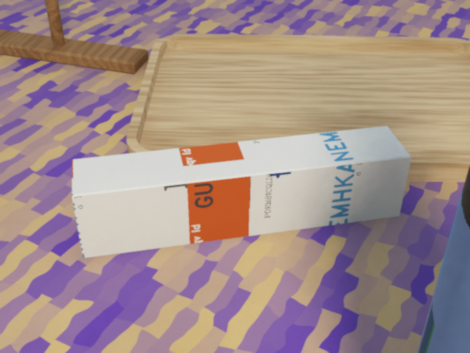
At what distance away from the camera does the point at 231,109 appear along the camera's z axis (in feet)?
1.614

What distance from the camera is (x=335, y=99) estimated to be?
0.506 meters

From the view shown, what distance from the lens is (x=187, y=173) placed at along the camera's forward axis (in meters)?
0.350

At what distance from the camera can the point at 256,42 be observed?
0.576m

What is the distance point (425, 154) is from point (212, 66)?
8.08 inches

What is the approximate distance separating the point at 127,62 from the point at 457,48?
297 mm

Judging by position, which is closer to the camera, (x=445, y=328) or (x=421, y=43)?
(x=445, y=328)

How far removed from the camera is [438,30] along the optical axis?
2.058ft

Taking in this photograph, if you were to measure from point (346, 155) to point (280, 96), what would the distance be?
0.156 meters

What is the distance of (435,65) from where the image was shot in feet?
1.827

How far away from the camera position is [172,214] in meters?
0.355

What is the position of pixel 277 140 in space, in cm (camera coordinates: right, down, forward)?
(2.6, -2.1, 37.8)

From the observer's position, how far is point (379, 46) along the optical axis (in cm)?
57.6

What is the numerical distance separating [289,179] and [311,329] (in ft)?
0.279

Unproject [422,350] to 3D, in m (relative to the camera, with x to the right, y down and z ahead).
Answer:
(0.058, 0.053, 0.194)

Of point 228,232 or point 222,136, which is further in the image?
point 222,136

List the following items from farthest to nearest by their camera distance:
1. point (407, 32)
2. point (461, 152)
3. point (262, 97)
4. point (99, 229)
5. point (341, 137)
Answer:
point (407, 32) → point (262, 97) → point (461, 152) → point (341, 137) → point (99, 229)
